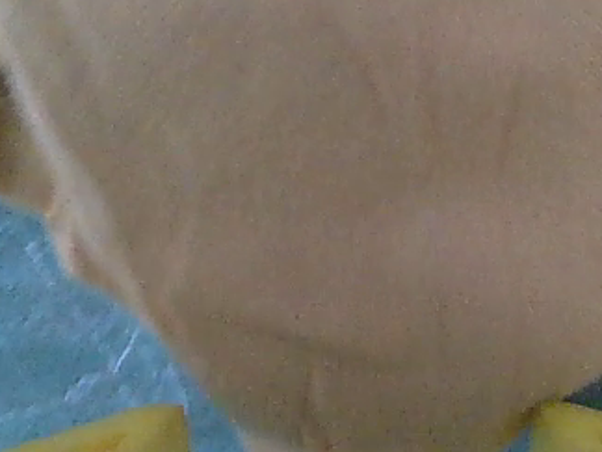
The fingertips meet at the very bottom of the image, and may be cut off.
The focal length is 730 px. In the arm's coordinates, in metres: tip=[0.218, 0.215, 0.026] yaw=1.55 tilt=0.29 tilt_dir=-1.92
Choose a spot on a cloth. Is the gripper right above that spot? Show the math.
Cloth: pixel (418, 58)
Spot straight below the gripper: (360, 431)
Error right in the image ≈ 0.005 m
Error up in the image ≈ 0.048 m
Image right, in the arm's axes = (cos(yaw), sin(yaw)) = (cos(1.55), sin(1.55)) = (0.021, 1.000)
Image up, in the arm's axes = (-sin(yaw), cos(yaw)) = (-1.000, 0.021)
Move = error right · image right + error up · image up = 0.005 · (0.021, 1.000) + 0.048 · (-1.000, 0.021) = (-0.048, 0.006) m
New position = tip + move = (0.218, 0.215) + (-0.048, 0.006) = (0.170, 0.221) m
Length of the move = √((-0.048)² + 0.006²) = 0.048 m
Lined up (within 0.02 m)? 0.048 ≥ 0.02, so no
